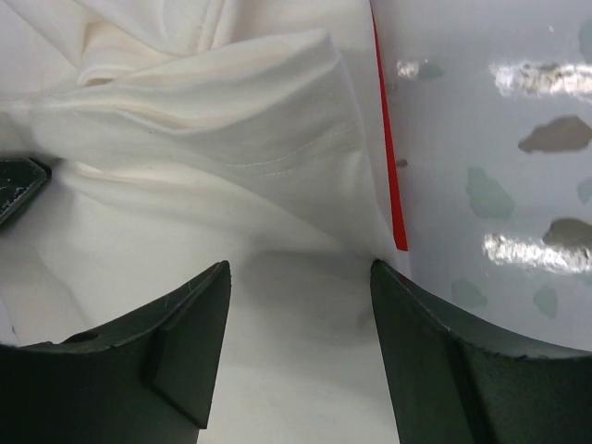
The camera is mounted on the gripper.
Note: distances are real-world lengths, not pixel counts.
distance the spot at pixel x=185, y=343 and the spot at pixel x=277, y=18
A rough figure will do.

Approximately 12 cm.

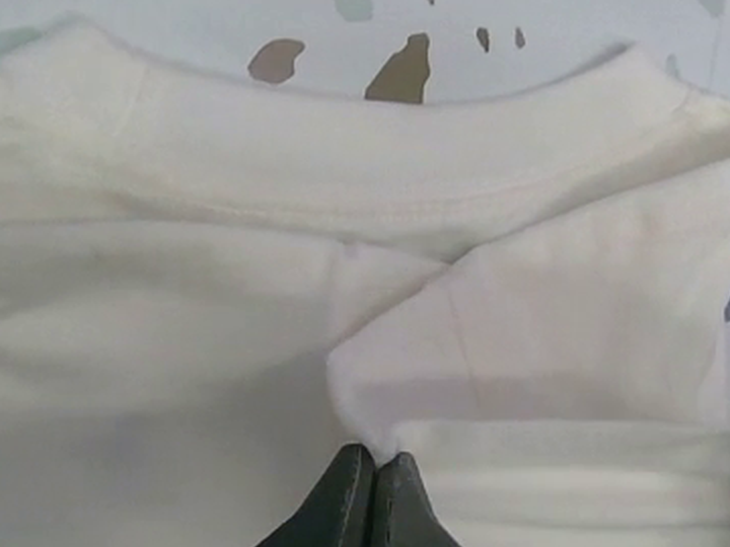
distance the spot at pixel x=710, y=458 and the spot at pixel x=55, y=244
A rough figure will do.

Approximately 14 cm.

